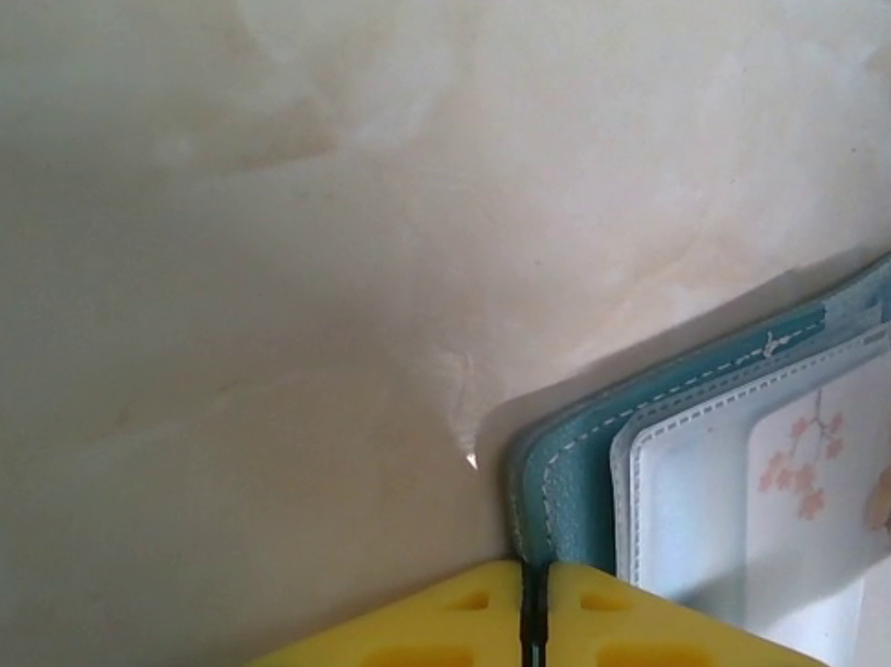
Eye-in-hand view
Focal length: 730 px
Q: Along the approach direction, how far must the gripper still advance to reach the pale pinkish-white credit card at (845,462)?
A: 26 mm
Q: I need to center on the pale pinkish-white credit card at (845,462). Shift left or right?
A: right
